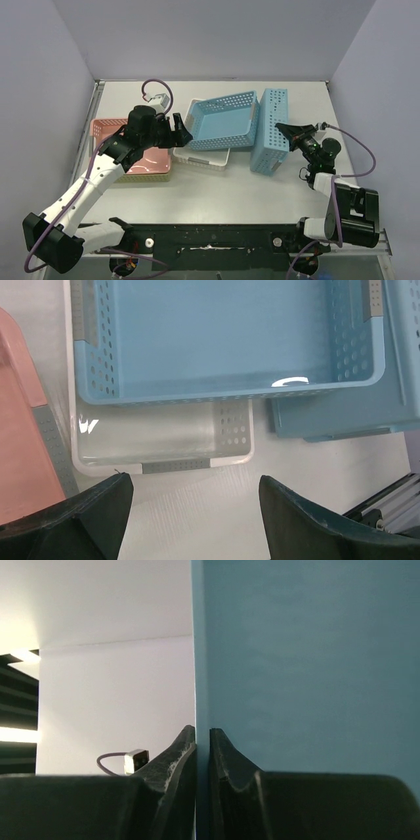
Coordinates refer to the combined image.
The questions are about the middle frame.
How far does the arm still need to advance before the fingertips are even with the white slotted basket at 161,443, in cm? 15.9cm.
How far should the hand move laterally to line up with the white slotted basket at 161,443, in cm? Left by 5.4cm.
